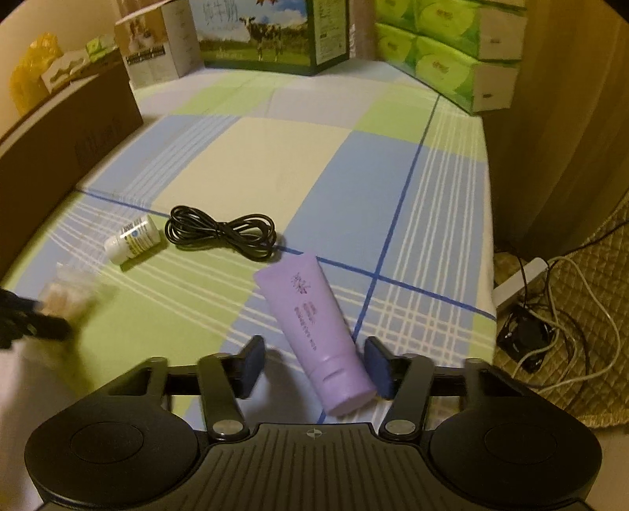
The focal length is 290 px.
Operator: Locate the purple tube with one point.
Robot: (x=310, y=326)
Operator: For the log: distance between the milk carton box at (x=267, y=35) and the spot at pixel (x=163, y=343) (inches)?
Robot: 18.5
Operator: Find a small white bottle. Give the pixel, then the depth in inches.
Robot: (x=131, y=239), 8.1 inches
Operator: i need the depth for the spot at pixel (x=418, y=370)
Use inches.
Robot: 3.3
